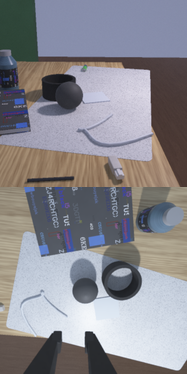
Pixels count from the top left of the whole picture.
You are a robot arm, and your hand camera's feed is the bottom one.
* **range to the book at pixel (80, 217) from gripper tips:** 29.5 cm
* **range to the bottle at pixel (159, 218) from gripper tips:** 26.7 cm
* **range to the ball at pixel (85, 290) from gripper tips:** 21.9 cm
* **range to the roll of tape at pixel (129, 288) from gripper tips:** 29.9 cm
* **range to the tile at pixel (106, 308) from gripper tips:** 31.2 cm
